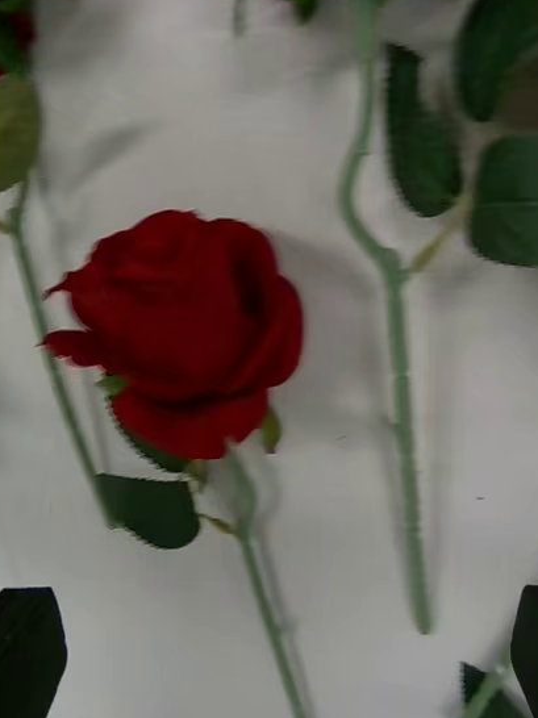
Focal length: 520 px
front-most of pixel <109, 176>, pixel <228, 34> - Pixel <228, 34>
distance from pixel <422, 19> to pixel <246, 104> - 65 mm
pixel <37, 371> z distance from camera - 279 mm
